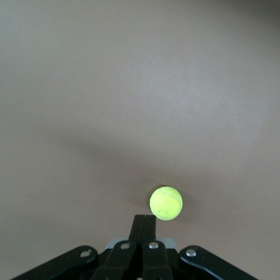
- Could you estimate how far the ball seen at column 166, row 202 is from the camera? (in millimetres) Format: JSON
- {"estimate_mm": 439}
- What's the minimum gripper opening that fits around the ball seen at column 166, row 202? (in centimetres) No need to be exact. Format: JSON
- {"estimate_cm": 7}
